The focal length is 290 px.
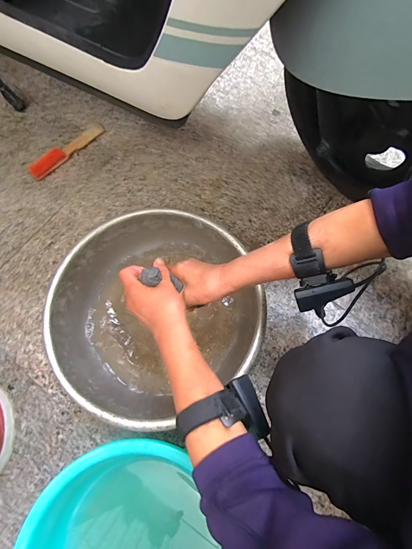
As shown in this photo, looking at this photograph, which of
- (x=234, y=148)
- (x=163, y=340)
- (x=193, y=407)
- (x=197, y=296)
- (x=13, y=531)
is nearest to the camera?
(x=193, y=407)

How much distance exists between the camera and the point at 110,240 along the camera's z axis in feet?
1.829

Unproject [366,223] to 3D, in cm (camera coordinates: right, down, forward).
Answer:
(16.3, -5.2, 29.5)

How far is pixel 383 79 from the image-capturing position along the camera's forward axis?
1.032 ft

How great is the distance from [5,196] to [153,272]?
56.0cm

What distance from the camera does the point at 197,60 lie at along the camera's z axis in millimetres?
352

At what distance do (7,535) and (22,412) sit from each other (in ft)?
0.642

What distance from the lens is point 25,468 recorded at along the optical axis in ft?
1.750

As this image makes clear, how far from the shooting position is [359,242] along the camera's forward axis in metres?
0.301

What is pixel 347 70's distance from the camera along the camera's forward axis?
334mm

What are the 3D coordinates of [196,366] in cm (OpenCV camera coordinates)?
(-1.1, 10.2, 32.2)

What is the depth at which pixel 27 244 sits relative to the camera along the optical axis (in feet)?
2.175

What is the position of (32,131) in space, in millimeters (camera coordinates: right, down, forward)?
(-451, -371, 752)

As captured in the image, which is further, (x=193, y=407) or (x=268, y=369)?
(x=268, y=369)

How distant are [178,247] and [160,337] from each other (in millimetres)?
287

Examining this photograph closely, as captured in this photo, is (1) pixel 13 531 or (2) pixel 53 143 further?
(2) pixel 53 143

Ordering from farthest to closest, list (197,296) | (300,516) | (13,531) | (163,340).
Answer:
1. (13,531)
2. (197,296)
3. (163,340)
4. (300,516)

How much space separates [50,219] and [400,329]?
79.9 centimetres

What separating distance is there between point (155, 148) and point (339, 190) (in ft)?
1.498

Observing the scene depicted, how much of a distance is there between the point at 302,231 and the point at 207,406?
21.8 cm

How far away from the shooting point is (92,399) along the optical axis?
455mm

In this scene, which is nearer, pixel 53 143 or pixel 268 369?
pixel 268 369

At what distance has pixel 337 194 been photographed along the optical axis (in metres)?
0.666
